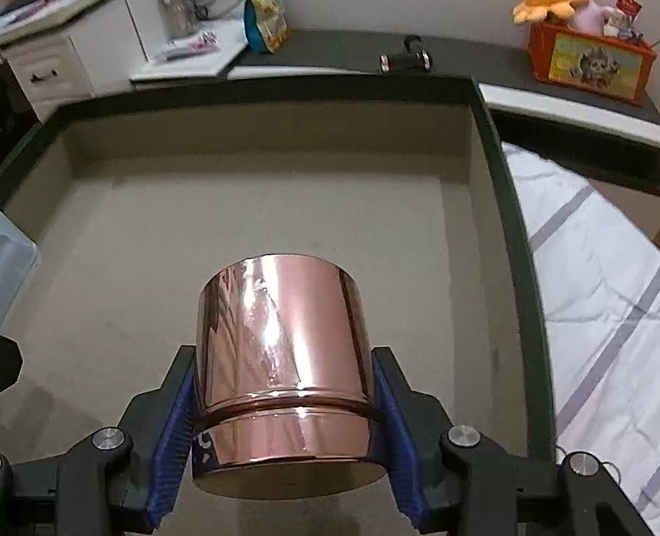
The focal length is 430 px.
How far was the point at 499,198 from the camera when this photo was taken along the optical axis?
167 millimetres

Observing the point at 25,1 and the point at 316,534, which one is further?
the point at 25,1

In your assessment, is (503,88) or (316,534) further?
(503,88)

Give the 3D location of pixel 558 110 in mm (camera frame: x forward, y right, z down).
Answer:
(824, 532, -347)

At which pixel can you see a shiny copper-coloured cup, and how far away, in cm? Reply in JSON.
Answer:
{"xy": [283, 365], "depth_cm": 9.2}

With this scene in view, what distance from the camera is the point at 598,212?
0.214 meters

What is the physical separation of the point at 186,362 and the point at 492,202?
143mm

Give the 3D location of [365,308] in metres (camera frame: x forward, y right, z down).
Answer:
(0.190, 0.016, 0.018)

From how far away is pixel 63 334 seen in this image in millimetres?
188

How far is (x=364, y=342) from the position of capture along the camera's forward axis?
109 mm

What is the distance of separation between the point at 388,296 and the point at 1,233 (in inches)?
6.25

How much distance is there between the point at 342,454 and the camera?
0.276 feet

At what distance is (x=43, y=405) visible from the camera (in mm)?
162

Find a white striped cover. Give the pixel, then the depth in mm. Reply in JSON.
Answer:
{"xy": [636, 331], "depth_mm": 166}

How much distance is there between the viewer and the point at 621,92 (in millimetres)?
840

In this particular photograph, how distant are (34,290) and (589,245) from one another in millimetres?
314

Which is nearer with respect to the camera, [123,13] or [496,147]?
[496,147]

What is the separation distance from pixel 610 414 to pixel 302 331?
144 millimetres

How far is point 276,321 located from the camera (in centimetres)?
9.9
